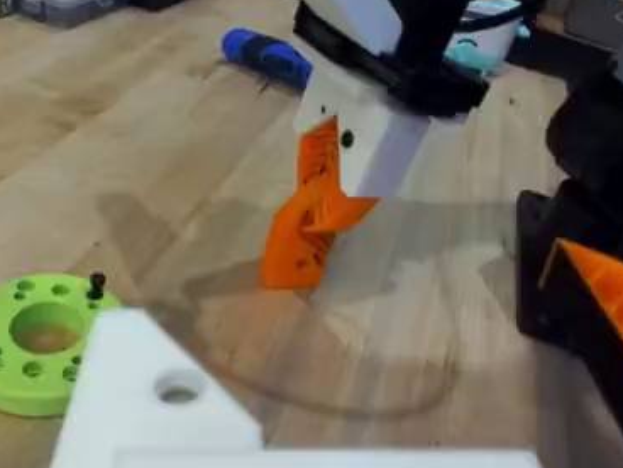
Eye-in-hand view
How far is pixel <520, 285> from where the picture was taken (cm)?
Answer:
47.6 cm
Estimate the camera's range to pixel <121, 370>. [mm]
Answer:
115 mm
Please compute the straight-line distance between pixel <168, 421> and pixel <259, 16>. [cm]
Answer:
81.1 cm
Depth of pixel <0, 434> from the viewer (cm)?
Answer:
28.3 cm
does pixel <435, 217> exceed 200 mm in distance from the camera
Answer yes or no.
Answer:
yes
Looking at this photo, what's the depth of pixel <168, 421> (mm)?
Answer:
104 mm
